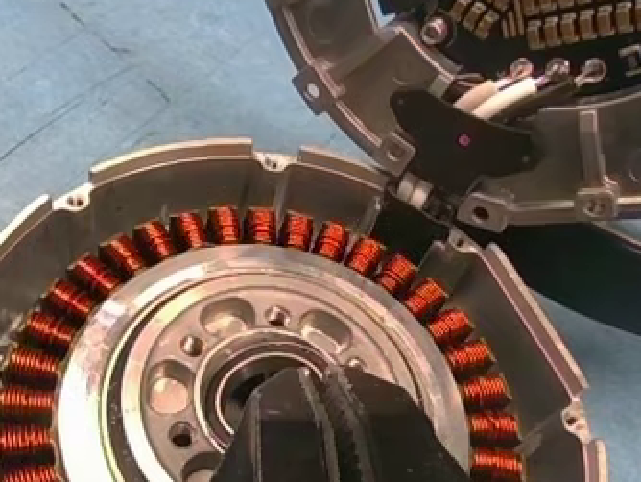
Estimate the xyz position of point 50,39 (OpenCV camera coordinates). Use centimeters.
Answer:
(-6.7, -5.0, 18.7)

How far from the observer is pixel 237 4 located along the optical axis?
210 millimetres

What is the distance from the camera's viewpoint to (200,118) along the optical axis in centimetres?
18.2

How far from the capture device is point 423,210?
0.131 metres

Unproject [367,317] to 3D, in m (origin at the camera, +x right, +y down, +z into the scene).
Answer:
(0.007, 0.012, 0.120)

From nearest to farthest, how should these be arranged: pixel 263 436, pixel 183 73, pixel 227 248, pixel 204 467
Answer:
pixel 263 436
pixel 204 467
pixel 227 248
pixel 183 73

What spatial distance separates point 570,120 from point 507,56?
13 millimetres

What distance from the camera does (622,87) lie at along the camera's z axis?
4.52 inches

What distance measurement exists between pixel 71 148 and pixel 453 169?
0.087 metres

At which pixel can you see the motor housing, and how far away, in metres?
[37, 425], 0.101 metres

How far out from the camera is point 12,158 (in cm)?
16.2

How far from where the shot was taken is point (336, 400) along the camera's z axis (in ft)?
0.284

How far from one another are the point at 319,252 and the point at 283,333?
0.020 m

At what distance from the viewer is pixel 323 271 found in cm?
12.6

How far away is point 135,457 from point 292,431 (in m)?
0.030

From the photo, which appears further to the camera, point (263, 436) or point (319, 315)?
point (319, 315)

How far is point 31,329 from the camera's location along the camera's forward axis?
109 mm

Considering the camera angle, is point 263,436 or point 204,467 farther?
point 204,467
